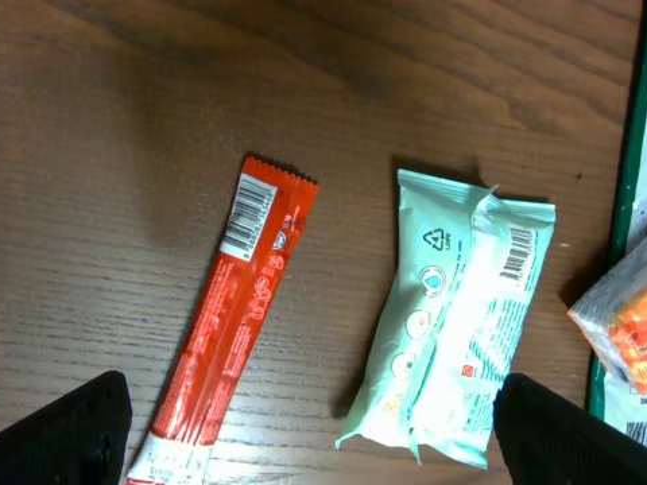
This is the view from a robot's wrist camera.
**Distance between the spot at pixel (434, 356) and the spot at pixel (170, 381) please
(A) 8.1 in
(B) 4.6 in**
B

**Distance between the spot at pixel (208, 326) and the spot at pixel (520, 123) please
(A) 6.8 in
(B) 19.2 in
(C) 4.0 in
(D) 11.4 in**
A

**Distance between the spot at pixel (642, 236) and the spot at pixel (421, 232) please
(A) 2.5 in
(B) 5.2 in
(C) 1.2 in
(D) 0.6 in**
B

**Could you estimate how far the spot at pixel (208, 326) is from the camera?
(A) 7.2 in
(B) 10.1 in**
A

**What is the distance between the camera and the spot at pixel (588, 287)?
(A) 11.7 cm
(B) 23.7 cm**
B

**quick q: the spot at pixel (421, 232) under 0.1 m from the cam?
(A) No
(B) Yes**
A

